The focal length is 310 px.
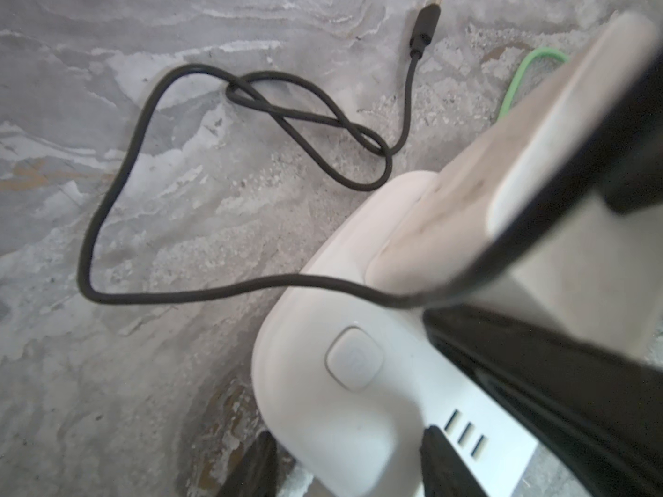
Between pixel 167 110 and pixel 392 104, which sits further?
pixel 392 104

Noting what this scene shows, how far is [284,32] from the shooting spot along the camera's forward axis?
13.4 cm

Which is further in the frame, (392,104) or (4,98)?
(392,104)

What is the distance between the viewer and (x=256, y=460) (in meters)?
0.08

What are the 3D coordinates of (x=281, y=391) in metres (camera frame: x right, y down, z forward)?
(-0.014, 0.037, 0.087)

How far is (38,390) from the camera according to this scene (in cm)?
9.8

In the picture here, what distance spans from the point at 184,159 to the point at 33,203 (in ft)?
0.15

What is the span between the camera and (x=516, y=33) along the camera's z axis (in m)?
0.17

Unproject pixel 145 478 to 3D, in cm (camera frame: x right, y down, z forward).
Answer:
(-5.9, 6.9, 10.1)

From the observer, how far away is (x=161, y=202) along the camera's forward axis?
11.4 cm

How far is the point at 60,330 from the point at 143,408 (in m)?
0.03

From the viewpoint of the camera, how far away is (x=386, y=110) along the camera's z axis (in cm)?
14.1

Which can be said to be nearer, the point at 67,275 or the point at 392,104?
the point at 67,275

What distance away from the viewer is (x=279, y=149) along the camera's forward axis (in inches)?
4.98

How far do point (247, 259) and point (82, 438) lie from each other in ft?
0.23

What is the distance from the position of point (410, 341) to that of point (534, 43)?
0.569ft

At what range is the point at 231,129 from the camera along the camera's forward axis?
123 mm
